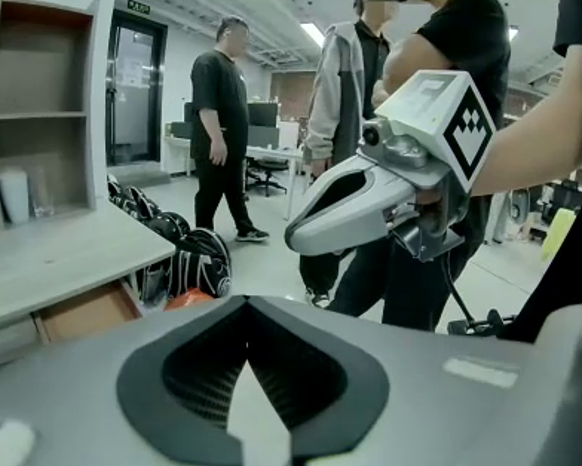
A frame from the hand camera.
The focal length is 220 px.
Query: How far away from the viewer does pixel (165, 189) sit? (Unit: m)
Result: 2.99
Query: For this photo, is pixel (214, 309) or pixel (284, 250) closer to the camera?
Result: pixel (214, 309)
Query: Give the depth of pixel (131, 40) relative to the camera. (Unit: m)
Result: 2.06
